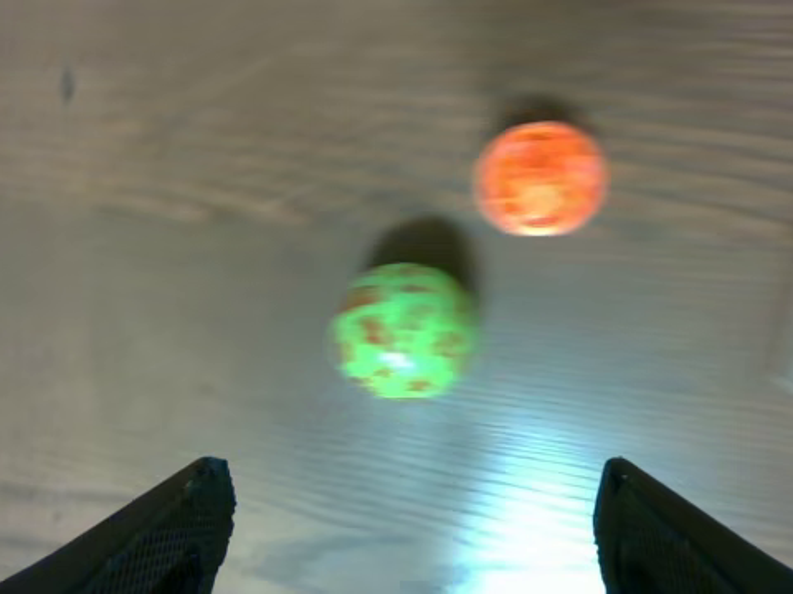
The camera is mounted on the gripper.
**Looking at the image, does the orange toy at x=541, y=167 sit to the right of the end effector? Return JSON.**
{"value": true}

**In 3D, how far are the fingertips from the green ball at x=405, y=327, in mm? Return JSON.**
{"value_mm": 136}

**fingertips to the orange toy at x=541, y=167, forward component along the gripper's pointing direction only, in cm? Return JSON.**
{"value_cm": 17.6}

